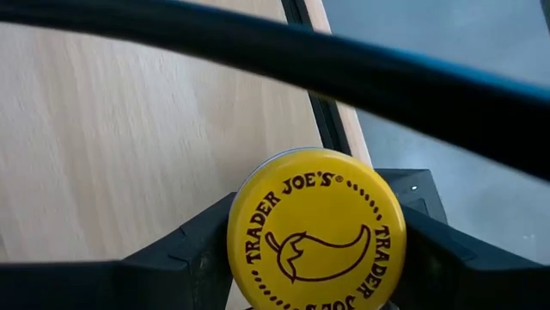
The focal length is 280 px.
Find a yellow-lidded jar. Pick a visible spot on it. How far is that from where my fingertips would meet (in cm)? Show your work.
Where the fingertips would meet: pixel (306, 203), depth ≈ 10.9 cm
Yellow-lidded jar: pixel (318, 233), depth ≈ 6.9 cm
Forward = object depth - fingertip depth = 6.9 - 10.9 = -4.0 cm
Right of the fingertips ≈ -0.1 cm
Down from the fingertips ≈ 0.1 cm
Distance = √(forward² + right² + down²) = √((-4.0)² + (-0.1)² + 0.1²) = 4.0 cm
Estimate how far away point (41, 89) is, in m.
0.16
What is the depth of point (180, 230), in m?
0.07
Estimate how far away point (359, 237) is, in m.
0.07
